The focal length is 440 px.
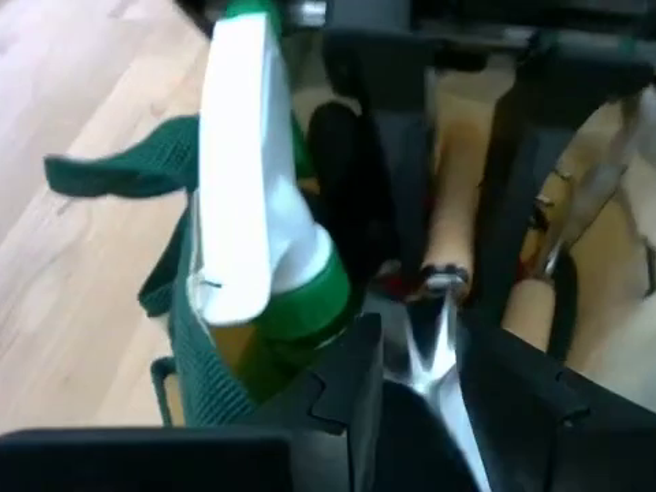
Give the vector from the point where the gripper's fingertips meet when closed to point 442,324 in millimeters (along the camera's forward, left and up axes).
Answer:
(16, -11, -2)

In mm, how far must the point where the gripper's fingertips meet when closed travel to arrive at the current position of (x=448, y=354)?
23

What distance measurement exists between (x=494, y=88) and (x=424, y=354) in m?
0.10

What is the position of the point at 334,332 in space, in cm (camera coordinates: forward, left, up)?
(12.5, -0.2, -2.5)

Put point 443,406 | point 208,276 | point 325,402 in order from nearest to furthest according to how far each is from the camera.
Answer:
1. point 325,402
2. point 208,276
3. point 443,406

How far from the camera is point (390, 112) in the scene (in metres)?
0.12

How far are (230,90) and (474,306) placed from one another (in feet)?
0.31

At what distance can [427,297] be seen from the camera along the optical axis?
5.10 inches

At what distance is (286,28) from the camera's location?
13.0 cm

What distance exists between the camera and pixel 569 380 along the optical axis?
0.07 meters

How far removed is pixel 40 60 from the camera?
1.201ft

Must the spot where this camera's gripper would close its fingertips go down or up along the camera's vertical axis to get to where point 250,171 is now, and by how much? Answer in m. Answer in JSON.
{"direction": "up", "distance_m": 0.035}

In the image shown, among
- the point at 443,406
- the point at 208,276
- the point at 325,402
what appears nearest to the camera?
the point at 325,402

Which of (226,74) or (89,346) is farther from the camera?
(89,346)

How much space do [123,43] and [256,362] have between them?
0.36 metres

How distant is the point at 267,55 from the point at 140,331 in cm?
17.9

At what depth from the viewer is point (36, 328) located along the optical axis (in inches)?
9.40

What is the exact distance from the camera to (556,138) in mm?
123

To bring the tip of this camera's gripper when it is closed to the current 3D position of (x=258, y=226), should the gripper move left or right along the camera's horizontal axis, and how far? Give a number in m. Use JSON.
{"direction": "left", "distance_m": 0.034}

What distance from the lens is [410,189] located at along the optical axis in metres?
0.13

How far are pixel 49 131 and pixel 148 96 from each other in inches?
2.72

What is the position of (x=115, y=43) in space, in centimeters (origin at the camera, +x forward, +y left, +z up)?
(38.3, 17.4, 16.7)

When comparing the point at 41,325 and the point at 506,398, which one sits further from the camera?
the point at 41,325

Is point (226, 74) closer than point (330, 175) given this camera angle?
Yes

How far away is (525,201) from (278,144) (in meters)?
0.08

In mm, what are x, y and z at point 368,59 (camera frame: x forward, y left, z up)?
(116, -11, 49)

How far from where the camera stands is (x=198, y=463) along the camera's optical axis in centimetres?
3.7
